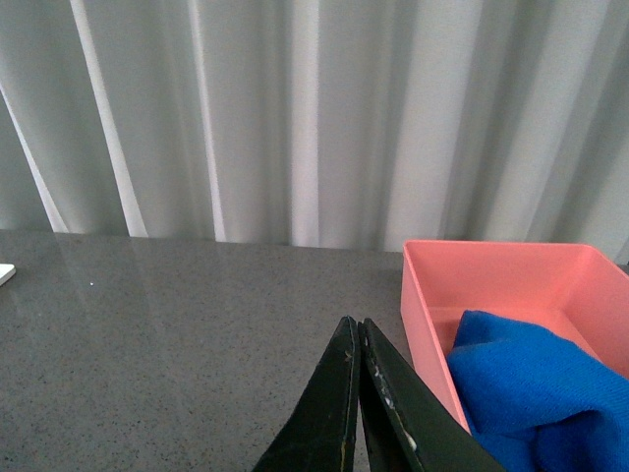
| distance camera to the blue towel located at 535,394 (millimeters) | 303 |
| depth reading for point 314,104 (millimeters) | 550 |
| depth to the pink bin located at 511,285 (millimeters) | 531 |
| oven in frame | no |
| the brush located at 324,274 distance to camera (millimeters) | not in view |
